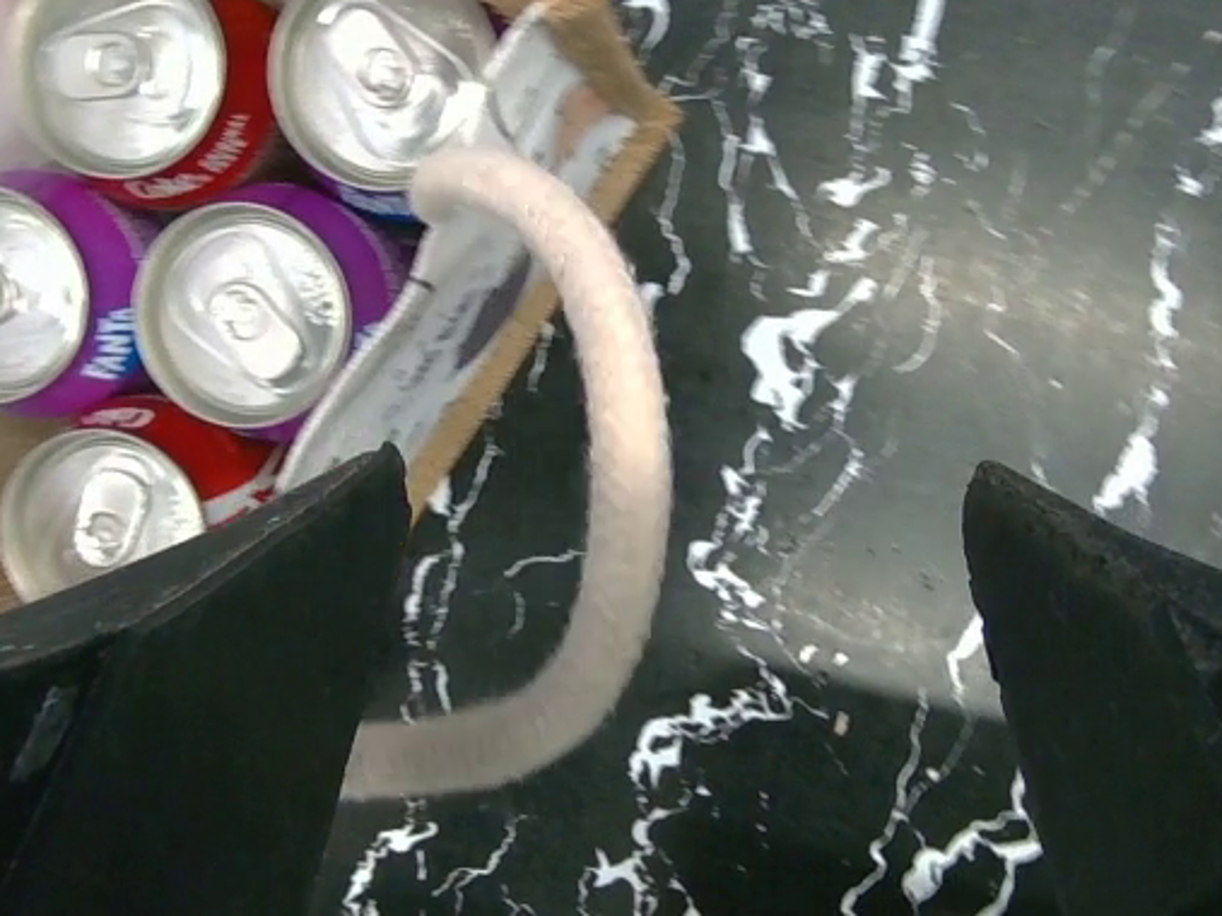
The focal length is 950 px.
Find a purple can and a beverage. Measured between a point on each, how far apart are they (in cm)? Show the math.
Purple can: pixel (37, 254), depth ≈ 23.1 cm
Beverage: pixel (138, 49), depth ≈ 22.3 cm
Offset across the image ≈ 5.6 cm
Depth offset = 23.1 - 22.3 = 0.8 cm
Total distance = √(offset across the image² + depth offset²) = √(5.6² + 0.8²) = 5.7 cm
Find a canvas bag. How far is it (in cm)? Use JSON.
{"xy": [560, 47], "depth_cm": 19.7}
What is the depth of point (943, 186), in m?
0.320
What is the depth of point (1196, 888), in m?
0.080
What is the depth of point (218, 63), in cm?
22.5
